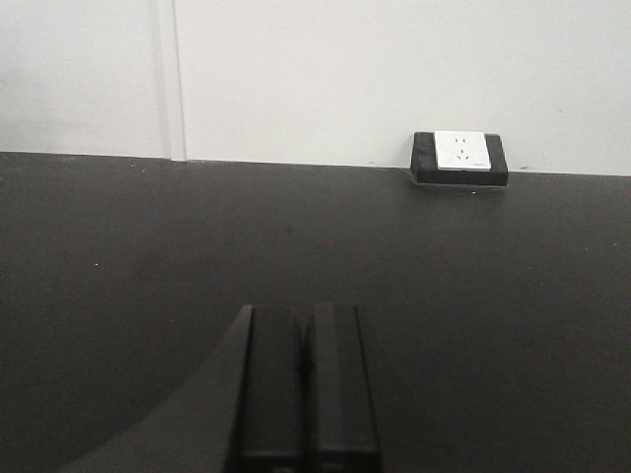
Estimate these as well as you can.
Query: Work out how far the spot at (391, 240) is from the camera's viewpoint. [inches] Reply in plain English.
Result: The spot at (391, 240) sits about 23.3in away.
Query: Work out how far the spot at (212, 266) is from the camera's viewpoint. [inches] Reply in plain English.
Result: It's about 20.4in away.
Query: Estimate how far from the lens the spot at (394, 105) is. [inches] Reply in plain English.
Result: It's about 32.8in away.
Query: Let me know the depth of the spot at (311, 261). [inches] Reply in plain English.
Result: Maybe 21.1in.
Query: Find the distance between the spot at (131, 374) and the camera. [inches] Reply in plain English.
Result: Around 14.2in.
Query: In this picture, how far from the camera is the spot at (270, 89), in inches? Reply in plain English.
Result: That's 32.8in.
